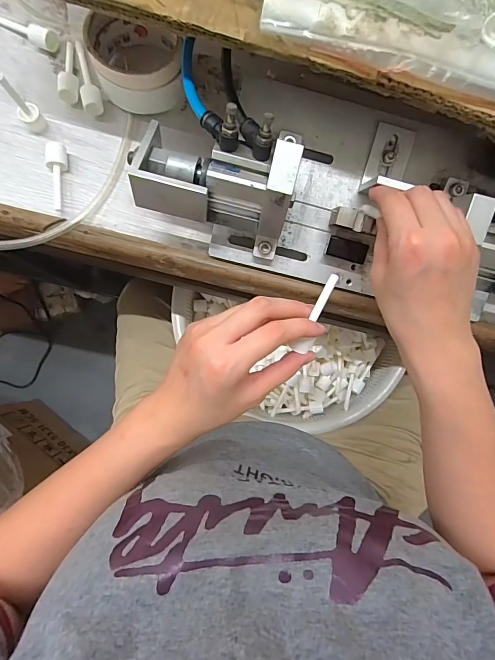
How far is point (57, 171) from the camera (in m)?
0.35
